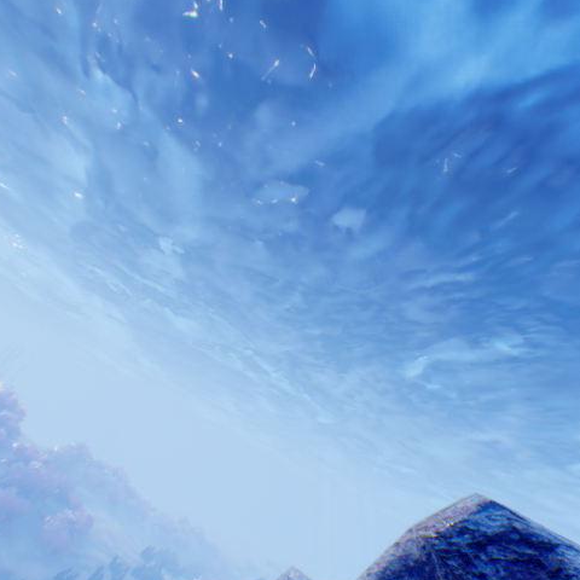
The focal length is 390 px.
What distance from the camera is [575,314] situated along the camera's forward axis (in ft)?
36.8

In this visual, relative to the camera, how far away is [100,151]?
15376 millimetres

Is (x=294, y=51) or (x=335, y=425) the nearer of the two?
(x=294, y=51)

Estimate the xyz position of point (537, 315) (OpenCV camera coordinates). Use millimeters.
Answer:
(8059, 863, 11983)

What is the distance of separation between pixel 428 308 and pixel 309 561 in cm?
6888

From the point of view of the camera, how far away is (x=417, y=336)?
16.1 m

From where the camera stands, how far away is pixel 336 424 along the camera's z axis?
33857mm

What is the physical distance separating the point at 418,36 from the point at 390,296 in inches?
353

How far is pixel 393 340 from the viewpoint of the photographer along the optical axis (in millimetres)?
17304

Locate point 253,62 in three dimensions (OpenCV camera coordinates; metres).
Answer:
(-0.84, -5.40, 9.50)

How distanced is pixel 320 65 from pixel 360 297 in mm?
8973

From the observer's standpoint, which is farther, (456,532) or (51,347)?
(51,347)

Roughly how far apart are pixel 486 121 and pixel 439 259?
4691 millimetres

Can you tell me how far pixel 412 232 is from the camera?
454 inches

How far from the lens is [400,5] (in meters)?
7.21

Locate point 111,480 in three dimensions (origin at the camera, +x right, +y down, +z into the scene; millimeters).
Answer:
(-11019, 11938, 24603)

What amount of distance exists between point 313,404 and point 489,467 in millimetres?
13713

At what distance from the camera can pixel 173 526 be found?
89.5 ft

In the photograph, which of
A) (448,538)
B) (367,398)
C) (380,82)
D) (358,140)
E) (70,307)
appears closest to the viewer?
(448,538)

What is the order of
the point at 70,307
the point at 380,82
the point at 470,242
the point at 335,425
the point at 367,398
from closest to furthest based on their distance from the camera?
the point at 380,82 → the point at 470,242 → the point at 367,398 → the point at 335,425 → the point at 70,307

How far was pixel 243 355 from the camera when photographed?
2878 centimetres

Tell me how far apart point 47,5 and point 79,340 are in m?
49.8

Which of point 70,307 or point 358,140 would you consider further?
point 70,307
